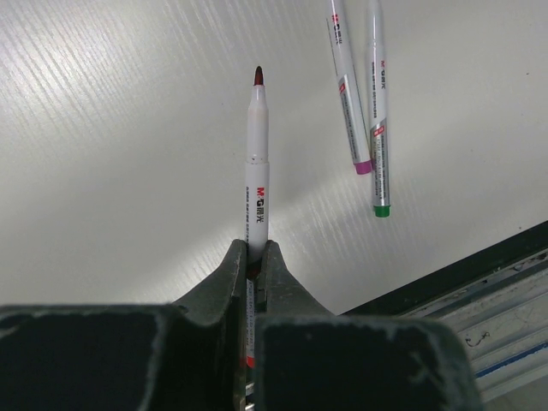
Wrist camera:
Q1. Identify the one closer to the camera: point (457, 94) or point (470, 298). Use a full sentence.
A1. Of point (457, 94) and point (470, 298), nearest the camera position is point (457, 94).

Q2. Which of point (131, 107) and point (369, 252) is at the greater distance from the camera? Use a full sentence.
A2. As for point (131, 107) and point (369, 252), the farther away is point (369, 252).

Q3. If I drew a straight line from point (523, 56) to point (457, 94), how long would it be? Use a full sentence.
A3. distance from point (523, 56) to point (457, 94) is roughly 1.8 inches

Q4. What's the as-the-crow-flies distance from point (109, 159) to point (131, 107)? Use a full sentence.
A4. The distance of point (109, 159) from point (131, 107) is about 1.3 inches.

Q5. depth of point (109, 159)
Use a full sentence.
A5. The estimated depth of point (109, 159) from the camera is 7.5 inches.

Q6. What depth would a depth sensor at the camera report for point (465, 73)? Use a full sentence.
A6. Measured from the camera, point (465, 73) is 7.9 inches away.

Q7. Need depth of point (523, 56) from the camera. Use a full sentence.
A7. Measured from the camera, point (523, 56) is 7.9 inches away.

